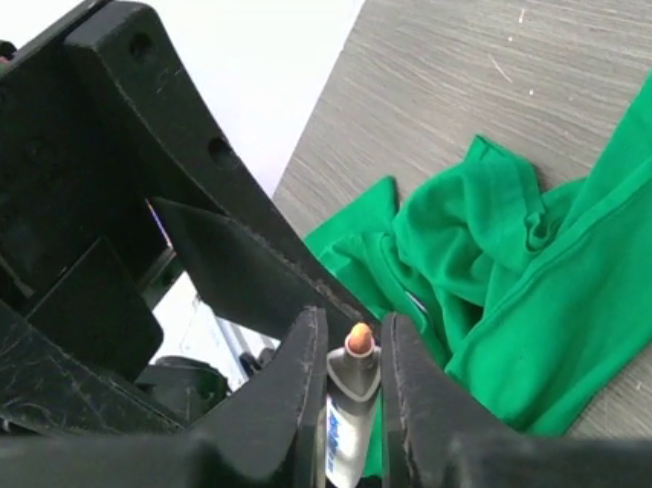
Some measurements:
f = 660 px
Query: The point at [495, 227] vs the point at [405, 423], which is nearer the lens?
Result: point at [405, 423]
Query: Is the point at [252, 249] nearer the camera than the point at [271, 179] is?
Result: yes
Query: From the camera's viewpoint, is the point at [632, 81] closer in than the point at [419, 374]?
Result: no
